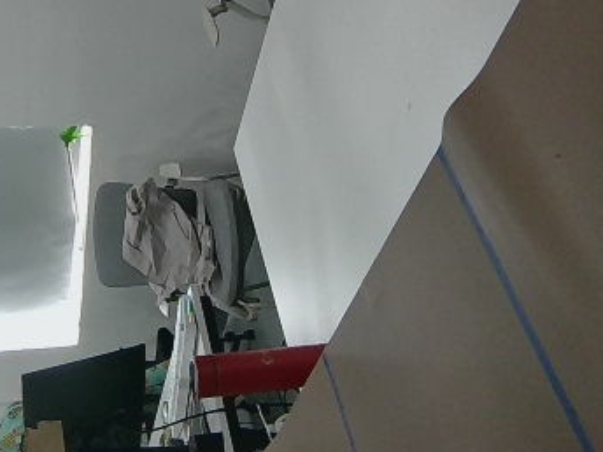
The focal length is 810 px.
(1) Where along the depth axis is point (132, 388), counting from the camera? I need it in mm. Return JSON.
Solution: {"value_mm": 2121}
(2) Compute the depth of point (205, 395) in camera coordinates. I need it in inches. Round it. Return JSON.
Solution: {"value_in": 49}
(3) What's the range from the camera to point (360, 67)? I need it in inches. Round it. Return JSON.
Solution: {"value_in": 45}
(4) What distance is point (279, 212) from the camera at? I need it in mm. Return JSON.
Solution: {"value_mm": 1516}
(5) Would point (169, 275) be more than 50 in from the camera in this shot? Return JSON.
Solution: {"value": true}
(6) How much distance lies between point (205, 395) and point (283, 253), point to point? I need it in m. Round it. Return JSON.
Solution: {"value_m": 0.35}
